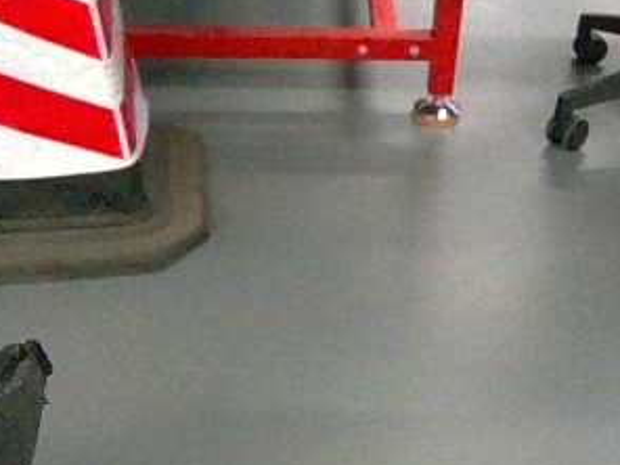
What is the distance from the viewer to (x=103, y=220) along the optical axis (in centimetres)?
106.7

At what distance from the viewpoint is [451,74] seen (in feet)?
4.382

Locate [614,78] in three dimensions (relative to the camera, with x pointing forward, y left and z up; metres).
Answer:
(1.261, -0.462, 0.234)

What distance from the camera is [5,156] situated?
1014mm

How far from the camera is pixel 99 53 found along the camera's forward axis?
97.9 centimetres

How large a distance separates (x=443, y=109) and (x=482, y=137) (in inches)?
3.13

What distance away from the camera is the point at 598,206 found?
118.3 cm

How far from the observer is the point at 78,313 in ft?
3.230

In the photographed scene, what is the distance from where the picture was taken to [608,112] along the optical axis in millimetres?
1419

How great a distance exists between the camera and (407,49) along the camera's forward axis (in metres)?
1.307

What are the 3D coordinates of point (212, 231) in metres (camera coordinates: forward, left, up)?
(1.124, 0.130, 0.002)

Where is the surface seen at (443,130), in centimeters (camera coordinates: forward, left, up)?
(136.2, -21.6, 16.6)

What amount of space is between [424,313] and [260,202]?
31.0cm

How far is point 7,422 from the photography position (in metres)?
0.095
